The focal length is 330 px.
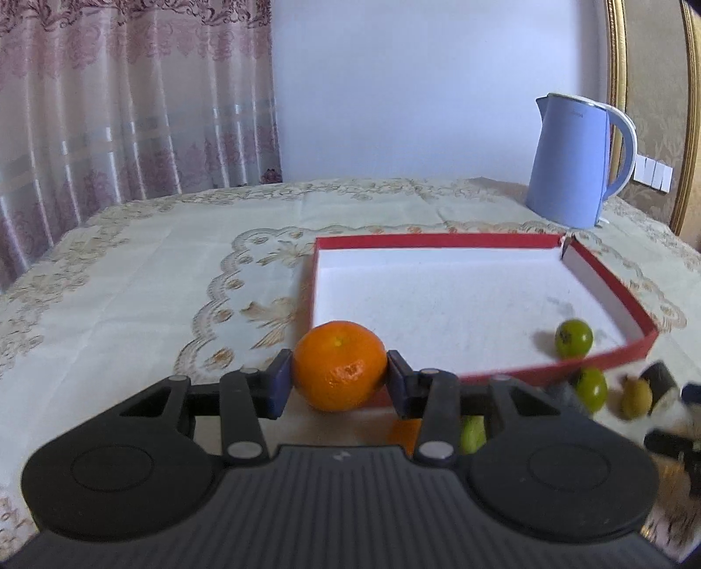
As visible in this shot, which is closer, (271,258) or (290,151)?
(271,258)

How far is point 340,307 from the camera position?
292 mm

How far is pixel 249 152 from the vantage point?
1222 millimetres

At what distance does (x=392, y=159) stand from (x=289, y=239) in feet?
2.929

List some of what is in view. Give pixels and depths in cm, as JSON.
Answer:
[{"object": "round orange mandarin", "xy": [340, 366], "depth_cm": 12.8}, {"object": "cream embroidered tablecloth", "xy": [154, 285], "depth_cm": 33.1}]

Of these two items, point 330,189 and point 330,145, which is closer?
point 330,189

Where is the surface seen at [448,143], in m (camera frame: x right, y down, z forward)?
(0.389, -0.488, 1.070)

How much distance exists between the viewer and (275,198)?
0.556 m

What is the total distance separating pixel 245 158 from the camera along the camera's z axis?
120.9 centimetres

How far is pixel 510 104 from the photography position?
2.968 ft

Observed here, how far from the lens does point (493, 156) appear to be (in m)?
1.040

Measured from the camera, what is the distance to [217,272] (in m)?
0.350

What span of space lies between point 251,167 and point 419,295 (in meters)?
1.157

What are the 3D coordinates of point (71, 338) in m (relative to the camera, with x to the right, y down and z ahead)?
(-0.277, 0.062, 0.246)

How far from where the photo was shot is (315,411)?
7.87 inches

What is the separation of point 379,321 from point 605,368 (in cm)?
20.8

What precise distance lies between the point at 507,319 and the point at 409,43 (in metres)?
1.074

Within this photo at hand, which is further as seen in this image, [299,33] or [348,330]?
[299,33]
